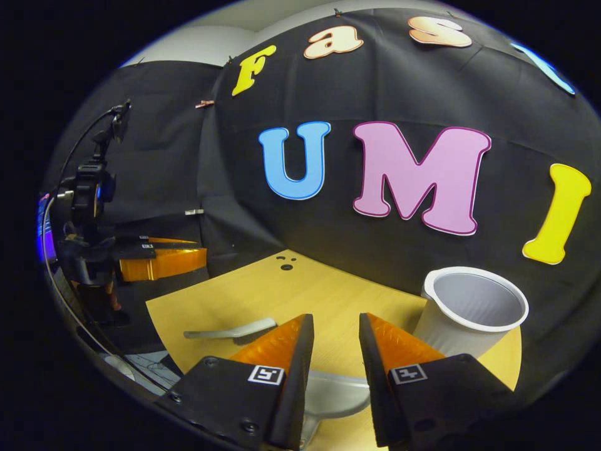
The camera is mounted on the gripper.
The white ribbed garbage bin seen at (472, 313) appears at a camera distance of 12in.
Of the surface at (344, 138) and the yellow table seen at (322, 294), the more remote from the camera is the yellow table seen at (322, 294).
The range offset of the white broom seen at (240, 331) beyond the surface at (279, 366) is 13in.
